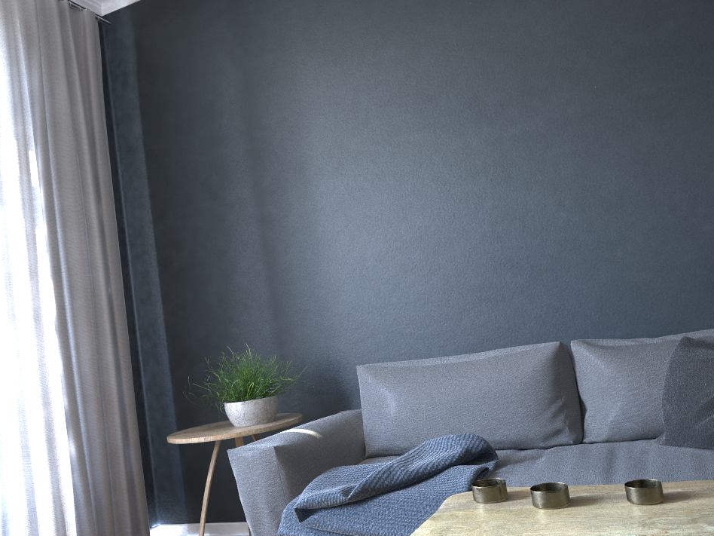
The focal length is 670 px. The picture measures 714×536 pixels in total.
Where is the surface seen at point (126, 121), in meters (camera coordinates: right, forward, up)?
(-1.29, 3.76, 0.82)

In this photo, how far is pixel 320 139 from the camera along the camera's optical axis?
327 centimetres

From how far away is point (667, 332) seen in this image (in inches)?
104

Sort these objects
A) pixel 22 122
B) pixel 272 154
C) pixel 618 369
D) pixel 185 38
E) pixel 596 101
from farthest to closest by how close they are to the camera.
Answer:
pixel 185 38 > pixel 272 154 > pixel 22 122 > pixel 596 101 > pixel 618 369

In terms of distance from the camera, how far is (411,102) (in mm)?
3091

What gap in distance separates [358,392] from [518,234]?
3.39 ft

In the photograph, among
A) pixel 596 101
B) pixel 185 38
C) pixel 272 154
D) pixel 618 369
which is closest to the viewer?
pixel 618 369

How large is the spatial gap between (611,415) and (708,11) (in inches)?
63.5

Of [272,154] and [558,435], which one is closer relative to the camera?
[558,435]

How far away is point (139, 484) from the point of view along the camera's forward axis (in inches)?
126

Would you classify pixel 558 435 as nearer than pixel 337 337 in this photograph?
Yes

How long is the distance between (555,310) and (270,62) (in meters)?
1.87

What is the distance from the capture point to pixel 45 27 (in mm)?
3219

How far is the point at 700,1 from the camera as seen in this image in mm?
2635

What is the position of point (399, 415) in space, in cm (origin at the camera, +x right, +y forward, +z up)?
(17, 264, -58)

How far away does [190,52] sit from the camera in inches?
142

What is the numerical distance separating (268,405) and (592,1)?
2.17 m

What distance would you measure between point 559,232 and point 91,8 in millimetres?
2858

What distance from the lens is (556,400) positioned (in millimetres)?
2472

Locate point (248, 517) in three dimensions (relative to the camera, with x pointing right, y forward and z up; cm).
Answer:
(-37, 230, -86)

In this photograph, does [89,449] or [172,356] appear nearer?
[89,449]

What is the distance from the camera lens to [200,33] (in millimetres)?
3580

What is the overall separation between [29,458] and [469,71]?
8.10 ft
